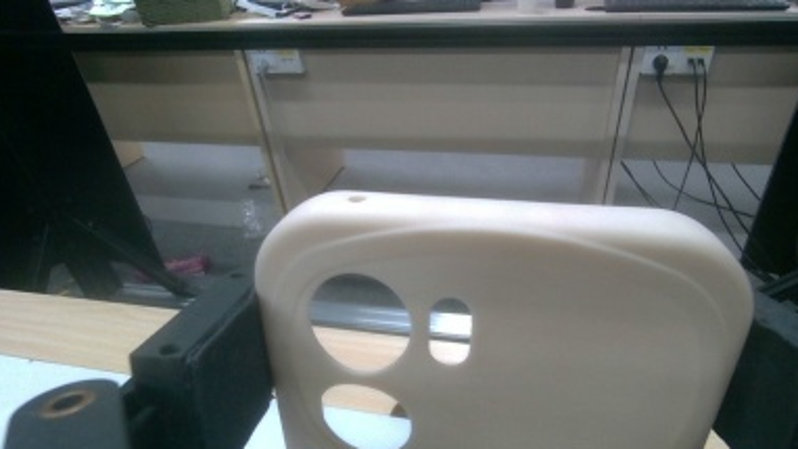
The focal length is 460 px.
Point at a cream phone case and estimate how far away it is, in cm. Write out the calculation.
Pixel: (510, 345)
Edge pixels: (270, 345), (742, 345)
Apparent size = 742 - 270 = 472 px
Real size ~ 8.2 cm
Distance from the camera = focal length * real size / apparent size = 460 * 8.2 / 472 = 8.0 cm
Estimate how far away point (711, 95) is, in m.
1.26
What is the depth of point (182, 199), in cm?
204.8
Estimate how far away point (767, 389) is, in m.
0.07
